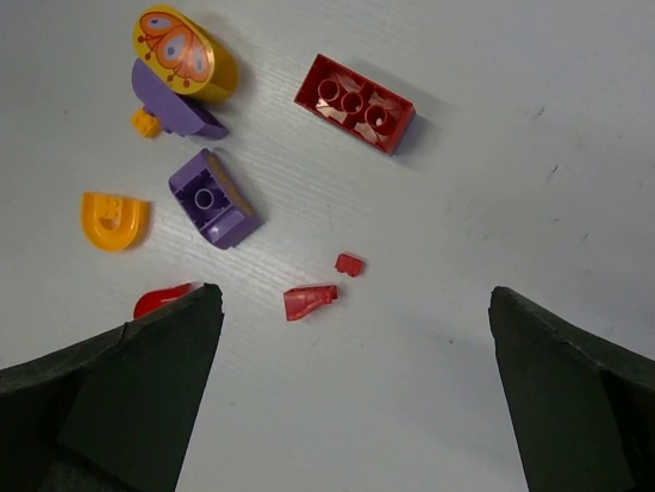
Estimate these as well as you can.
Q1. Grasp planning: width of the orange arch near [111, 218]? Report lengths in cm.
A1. 5 cm

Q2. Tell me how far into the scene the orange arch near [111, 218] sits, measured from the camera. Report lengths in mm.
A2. 333 mm

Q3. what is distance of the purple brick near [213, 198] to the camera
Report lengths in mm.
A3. 300 mm

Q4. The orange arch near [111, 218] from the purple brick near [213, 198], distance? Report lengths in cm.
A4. 9 cm

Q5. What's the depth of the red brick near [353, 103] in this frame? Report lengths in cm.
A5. 28 cm

